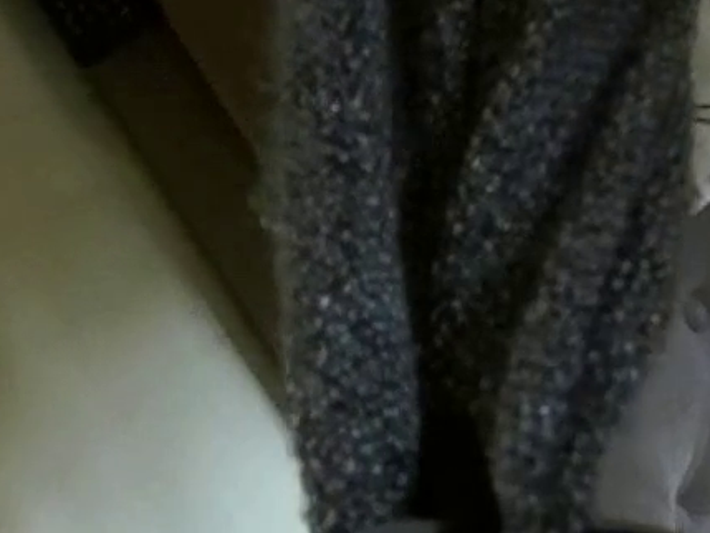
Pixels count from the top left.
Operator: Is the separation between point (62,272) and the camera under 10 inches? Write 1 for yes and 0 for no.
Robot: 0
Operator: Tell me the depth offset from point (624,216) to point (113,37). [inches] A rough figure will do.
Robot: Approximately 20 inches.
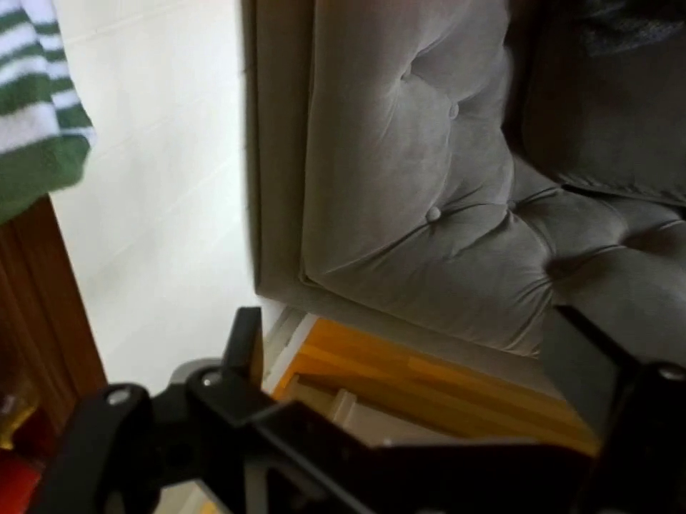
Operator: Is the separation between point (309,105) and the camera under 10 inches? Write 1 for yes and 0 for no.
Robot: 0
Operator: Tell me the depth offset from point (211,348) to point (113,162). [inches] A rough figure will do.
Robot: Approximately -10 inches.
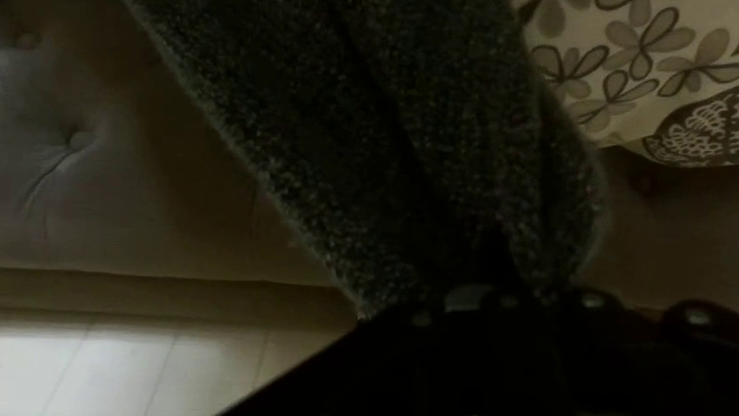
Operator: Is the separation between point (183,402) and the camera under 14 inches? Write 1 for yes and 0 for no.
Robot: 0
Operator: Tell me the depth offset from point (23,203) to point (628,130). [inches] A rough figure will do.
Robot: Approximately -4 inches.
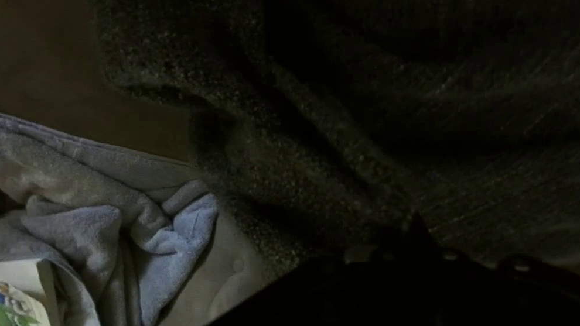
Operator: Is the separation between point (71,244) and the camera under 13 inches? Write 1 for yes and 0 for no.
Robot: 0
